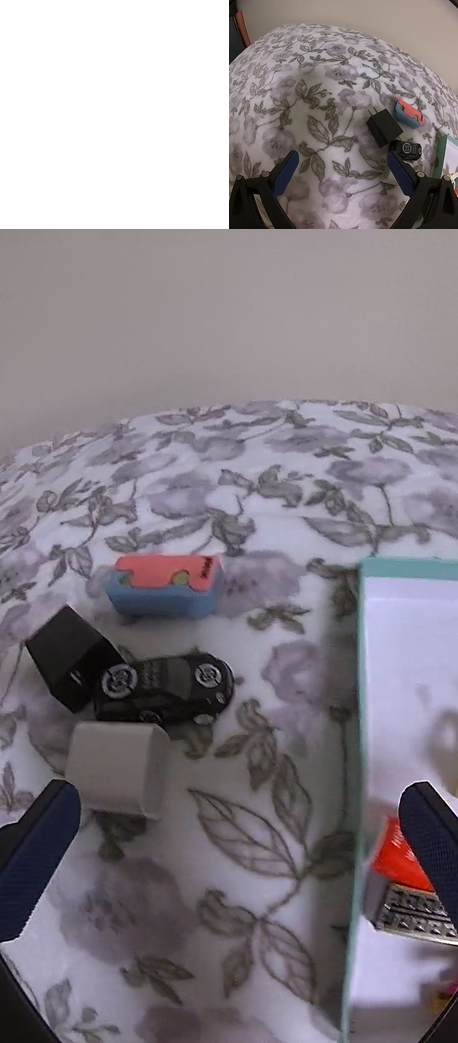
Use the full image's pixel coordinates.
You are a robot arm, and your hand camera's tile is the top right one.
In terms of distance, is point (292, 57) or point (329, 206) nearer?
point (329, 206)

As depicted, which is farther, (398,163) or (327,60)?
(327,60)

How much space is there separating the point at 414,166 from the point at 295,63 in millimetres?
364

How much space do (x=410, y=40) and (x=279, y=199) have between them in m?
0.60

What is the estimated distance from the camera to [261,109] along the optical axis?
7.13 inches

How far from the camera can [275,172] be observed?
0.06 metres

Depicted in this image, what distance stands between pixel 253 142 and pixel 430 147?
37.3 cm

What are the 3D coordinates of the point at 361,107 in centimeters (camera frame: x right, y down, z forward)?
(3.3, -1.4, 20.1)

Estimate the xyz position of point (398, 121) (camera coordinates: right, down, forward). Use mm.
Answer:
(108, 12, 196)

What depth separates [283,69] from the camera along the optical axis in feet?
0.76

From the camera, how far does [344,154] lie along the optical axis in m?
0.16

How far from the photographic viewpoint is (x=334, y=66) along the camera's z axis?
230mm

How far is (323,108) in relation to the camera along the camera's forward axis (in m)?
0.19

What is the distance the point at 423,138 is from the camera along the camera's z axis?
0.18 metres

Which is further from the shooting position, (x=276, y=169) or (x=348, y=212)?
(x=348, y=212)

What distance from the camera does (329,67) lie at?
0.23 metres

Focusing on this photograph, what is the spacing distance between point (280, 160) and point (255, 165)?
0.06 meters
